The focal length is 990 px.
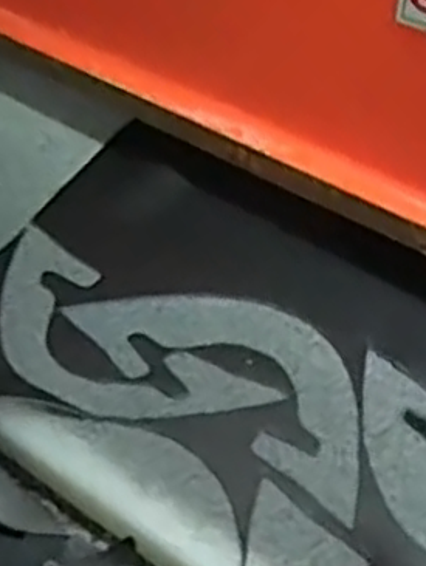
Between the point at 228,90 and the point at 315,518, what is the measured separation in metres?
0.482

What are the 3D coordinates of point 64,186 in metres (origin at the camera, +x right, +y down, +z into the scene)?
(-0.129, -0.083, 0.867)

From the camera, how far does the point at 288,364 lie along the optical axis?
28.07 inches

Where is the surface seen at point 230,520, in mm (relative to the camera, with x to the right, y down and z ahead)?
(11, 148, 605)

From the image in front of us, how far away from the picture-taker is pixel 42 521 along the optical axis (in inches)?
25.02

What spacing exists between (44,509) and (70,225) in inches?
10.46

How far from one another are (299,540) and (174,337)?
0.189 metres

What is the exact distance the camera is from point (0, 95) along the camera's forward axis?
3.041 feet

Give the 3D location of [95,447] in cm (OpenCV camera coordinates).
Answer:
(-7.8, 10.9, 64.4)

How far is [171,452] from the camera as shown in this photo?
2.109 feet

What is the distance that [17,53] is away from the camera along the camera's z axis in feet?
2.893

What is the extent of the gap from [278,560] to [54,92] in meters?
0.501

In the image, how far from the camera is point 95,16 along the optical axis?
0.945 metres

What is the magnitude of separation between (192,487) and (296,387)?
0.390ft

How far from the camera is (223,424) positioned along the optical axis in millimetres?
668

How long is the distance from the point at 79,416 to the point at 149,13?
0.424 m

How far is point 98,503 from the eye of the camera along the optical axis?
2.026 ft

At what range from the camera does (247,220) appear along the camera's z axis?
0.808 m
